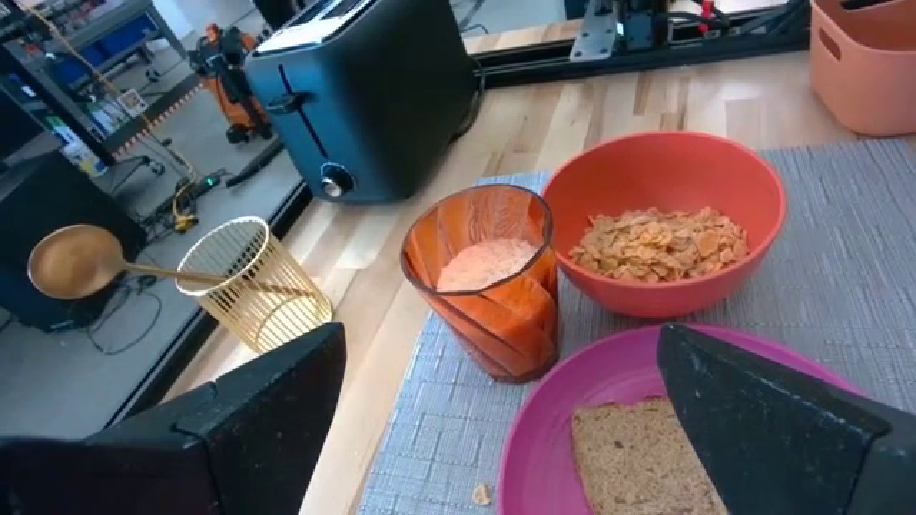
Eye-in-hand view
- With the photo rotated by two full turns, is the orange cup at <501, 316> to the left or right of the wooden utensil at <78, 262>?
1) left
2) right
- 2)
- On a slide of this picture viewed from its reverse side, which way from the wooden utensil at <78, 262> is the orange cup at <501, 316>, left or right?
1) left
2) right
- 1)
